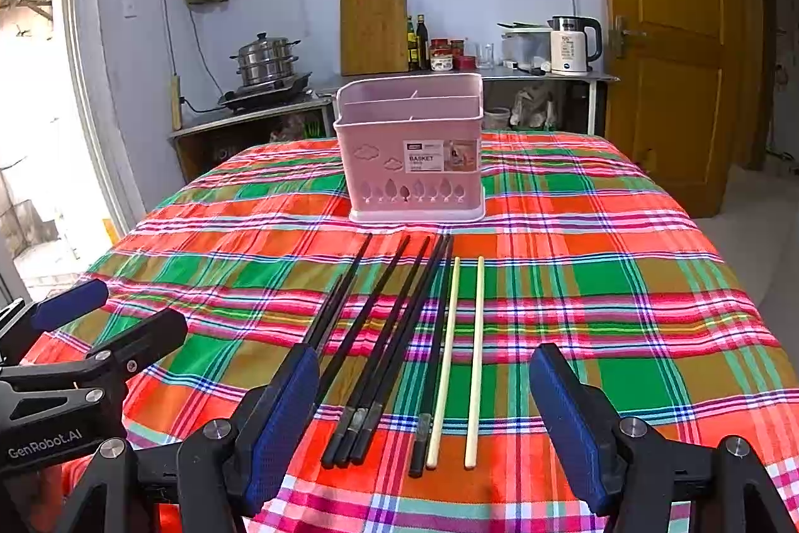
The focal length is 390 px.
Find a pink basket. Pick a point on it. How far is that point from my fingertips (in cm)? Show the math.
Where the fingertips would meet: pixel (424, 359), depth ≈ 12.9 cm
Pink basket: pixel (408, 135), depth ≈ 35.8 cm
Forward = object depth − fingertip depth = 35.8 − 12.9 = 22.9 cm
Right of the fingertips ≈ -1.3 cm
Down from the fingertips ≈ -14.8 cm
Total distance = √(forward² + right² + down²) = √(22.9² + (-1.3)² + (-14.8)²) = 27.3 cm
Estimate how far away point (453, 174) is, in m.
0.38
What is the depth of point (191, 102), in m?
1.46
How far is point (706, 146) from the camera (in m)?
1.52
